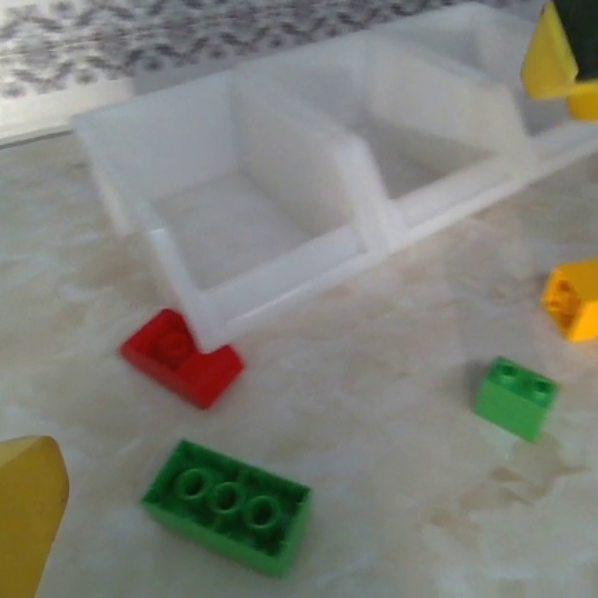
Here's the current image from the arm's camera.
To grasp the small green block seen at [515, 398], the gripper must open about 3 centimeters.
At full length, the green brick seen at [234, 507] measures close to 7 centimeters.
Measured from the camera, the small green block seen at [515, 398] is 25 centimeters away.
